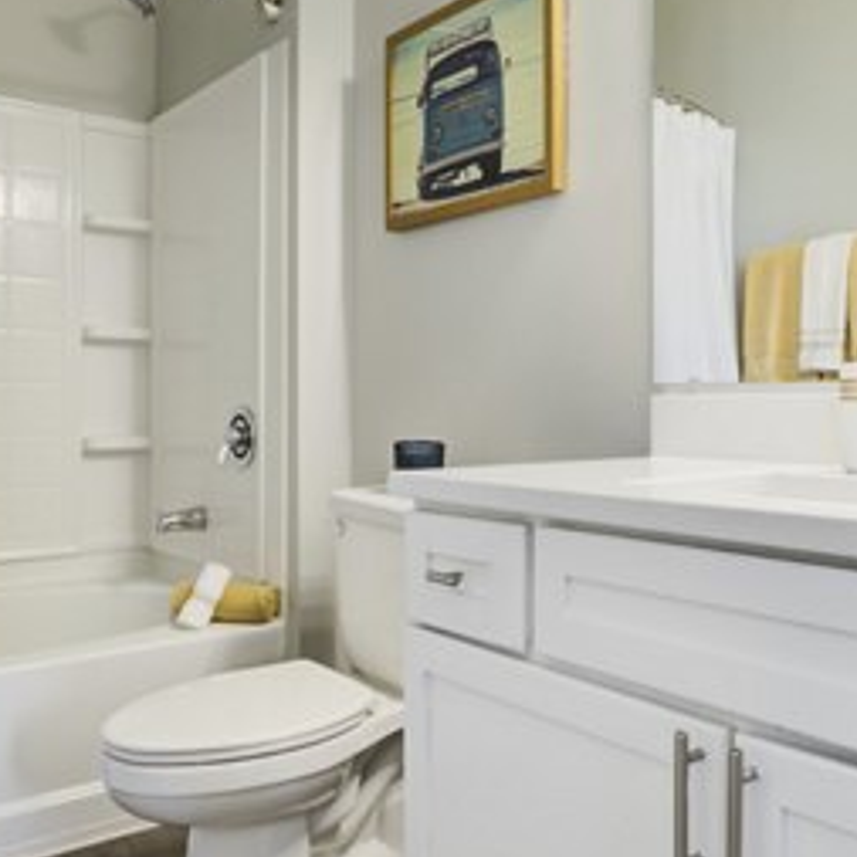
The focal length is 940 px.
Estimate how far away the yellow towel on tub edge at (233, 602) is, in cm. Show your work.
Opposite edges: (168, 601), (281, 601)
Real size: about 26.0 cm
Size in pixels = 281 - 168 = 113 px
Depth = focal length * real size / size in pixels = 940 * 26.0 / 113 = 216.3 cm
